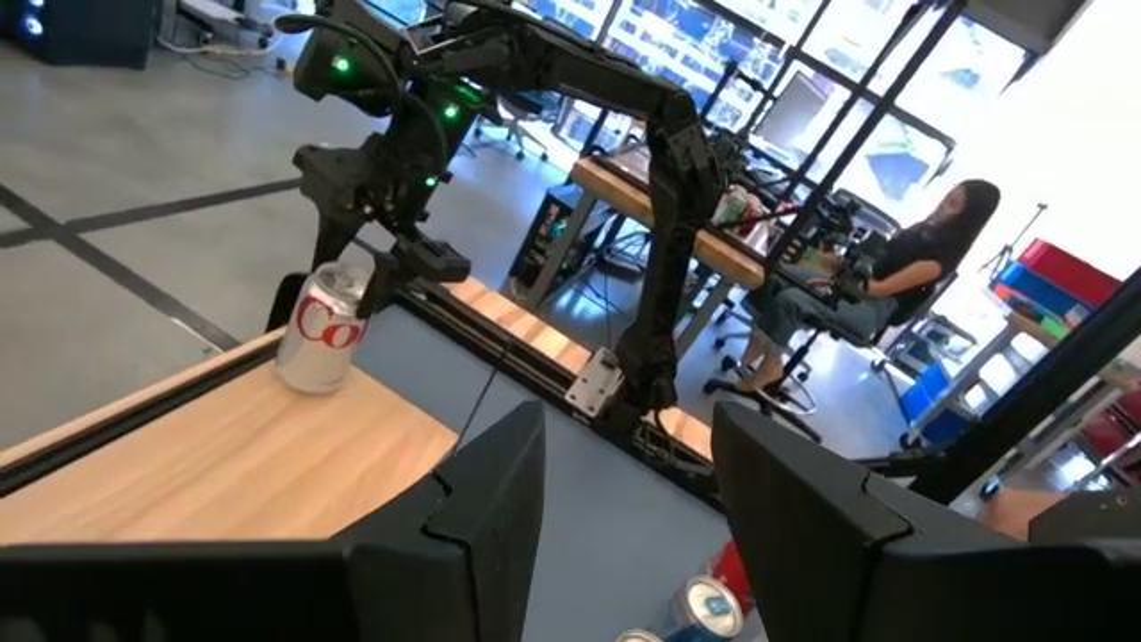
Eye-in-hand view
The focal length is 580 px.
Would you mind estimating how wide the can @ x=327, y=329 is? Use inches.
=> Approximately 2.7 inches.
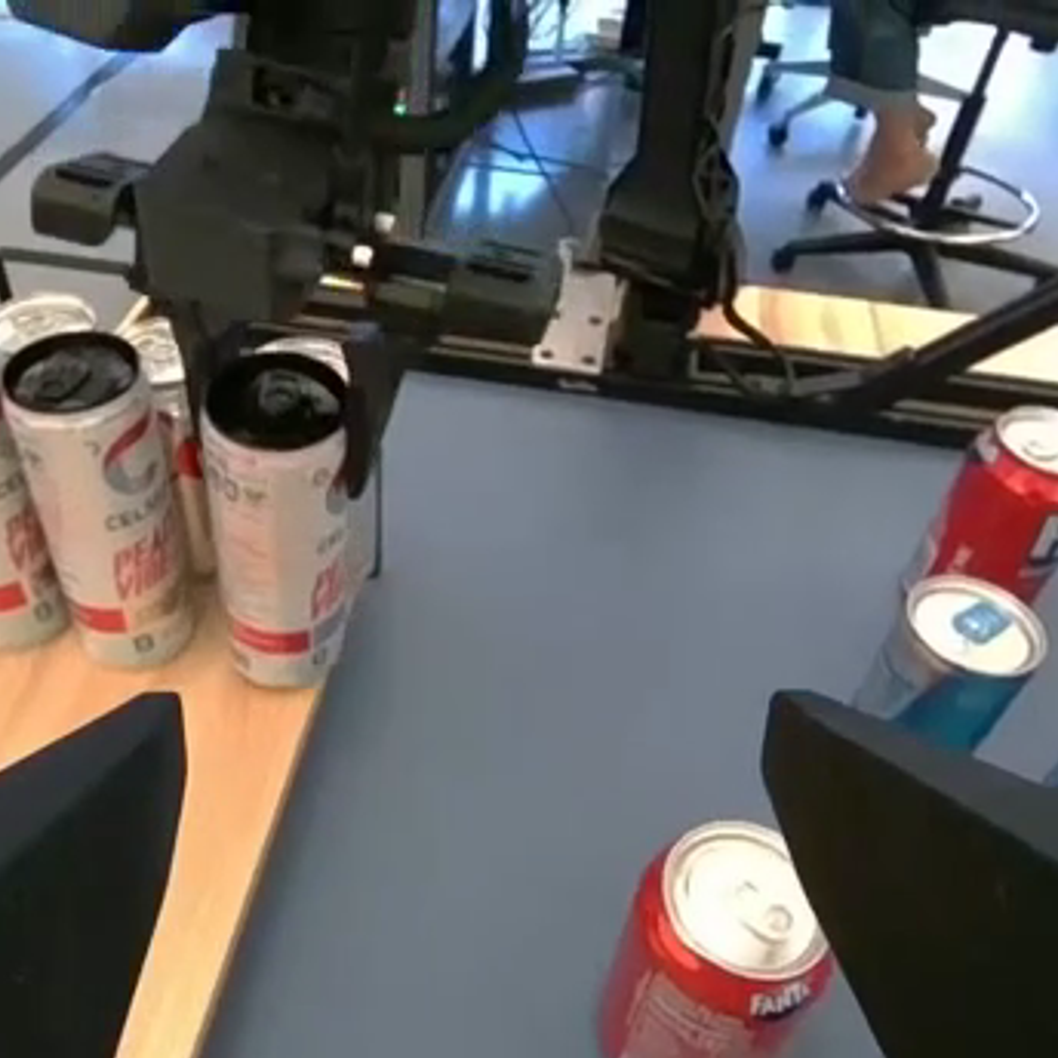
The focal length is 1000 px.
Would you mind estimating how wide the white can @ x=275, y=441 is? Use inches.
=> Approximately 2.1 inches.
